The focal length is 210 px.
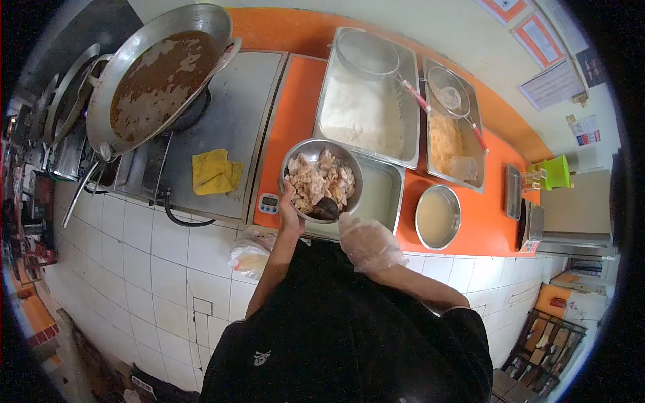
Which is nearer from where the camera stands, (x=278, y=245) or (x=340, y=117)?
(x=278, y=245)

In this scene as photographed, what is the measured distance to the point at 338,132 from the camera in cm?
64.5

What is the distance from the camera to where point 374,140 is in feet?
2.215

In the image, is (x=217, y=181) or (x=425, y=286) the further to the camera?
(x=217, y=181)

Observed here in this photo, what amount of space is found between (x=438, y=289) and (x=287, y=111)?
2.213ft

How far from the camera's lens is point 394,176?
2.001ft

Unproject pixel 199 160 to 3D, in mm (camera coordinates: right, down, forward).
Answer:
(-379, -137, 620)

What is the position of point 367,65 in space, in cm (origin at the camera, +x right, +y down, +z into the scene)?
(21.4, -50.6, 63.3)

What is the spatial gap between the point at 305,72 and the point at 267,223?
1.843 feet

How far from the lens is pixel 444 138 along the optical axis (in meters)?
0.713

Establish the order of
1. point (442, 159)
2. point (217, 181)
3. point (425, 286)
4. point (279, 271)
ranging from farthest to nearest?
point (442, 159), point (217, 181), point (279, 271), point (425, 286)

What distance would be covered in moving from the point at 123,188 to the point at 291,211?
0.732 metres

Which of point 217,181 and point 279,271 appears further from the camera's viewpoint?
point 217,181

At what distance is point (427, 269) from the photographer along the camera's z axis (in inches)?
62.37

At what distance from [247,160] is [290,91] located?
11.59 inches

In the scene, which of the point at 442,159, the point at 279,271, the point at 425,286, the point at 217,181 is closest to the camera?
the point at 425,286

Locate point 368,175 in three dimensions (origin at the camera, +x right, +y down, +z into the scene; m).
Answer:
(0.181, -0.079, 0.631)

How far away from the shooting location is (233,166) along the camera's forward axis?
636mm

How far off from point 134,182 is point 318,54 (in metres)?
0.861

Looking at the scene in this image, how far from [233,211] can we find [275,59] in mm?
609

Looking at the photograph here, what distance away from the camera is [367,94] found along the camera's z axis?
656mm

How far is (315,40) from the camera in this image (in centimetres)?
66.8

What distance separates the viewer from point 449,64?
0.596 meters
